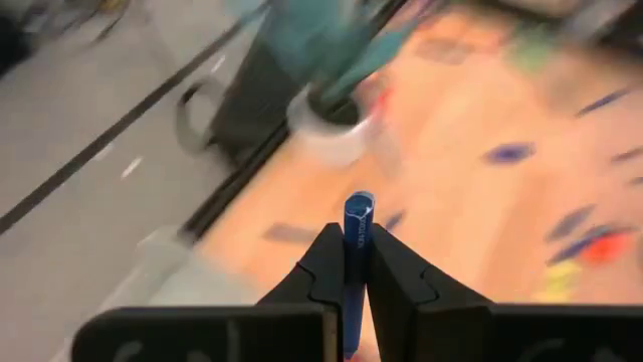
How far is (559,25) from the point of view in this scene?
0.563m

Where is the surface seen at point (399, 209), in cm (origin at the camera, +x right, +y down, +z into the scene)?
(9.5, 3.2, 41.2)

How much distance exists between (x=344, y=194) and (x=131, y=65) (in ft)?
6.122

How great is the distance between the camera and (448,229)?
39.8cm

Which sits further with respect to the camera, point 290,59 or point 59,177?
point 59,177

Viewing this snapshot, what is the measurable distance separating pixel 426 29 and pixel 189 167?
1.182 meters

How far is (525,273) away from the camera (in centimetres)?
37.1

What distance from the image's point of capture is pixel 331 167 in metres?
0.442

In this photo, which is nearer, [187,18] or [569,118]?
[569,118]

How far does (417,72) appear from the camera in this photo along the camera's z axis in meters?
0.527

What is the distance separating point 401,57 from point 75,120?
1721mm

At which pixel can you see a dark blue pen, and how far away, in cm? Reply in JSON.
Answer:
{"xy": [359, 213], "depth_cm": 9.0}

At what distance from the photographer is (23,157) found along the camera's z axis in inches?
58.60

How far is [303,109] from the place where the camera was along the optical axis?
0.398 m

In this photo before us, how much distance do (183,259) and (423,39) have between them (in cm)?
51.5

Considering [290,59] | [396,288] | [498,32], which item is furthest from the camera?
[498,32]

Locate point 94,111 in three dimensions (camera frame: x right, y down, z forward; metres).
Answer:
(-1.155, -0.368, 1.622)

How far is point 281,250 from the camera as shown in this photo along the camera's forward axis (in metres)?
0.387
